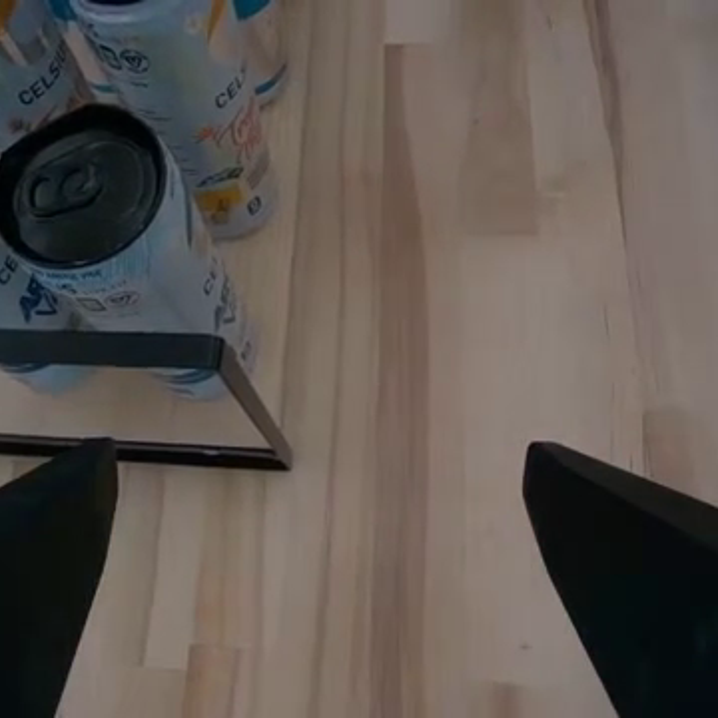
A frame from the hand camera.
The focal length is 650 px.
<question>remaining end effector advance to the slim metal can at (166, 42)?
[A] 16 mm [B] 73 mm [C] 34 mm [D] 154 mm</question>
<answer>D</answer>
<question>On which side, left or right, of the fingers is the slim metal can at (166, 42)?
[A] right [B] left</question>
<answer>B</answer>
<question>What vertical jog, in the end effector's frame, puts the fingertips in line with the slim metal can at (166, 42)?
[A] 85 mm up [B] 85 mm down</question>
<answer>A</answer>
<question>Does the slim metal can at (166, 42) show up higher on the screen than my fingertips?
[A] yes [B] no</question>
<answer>A</answer>
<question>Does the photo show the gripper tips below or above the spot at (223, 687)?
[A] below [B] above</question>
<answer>B</answer>
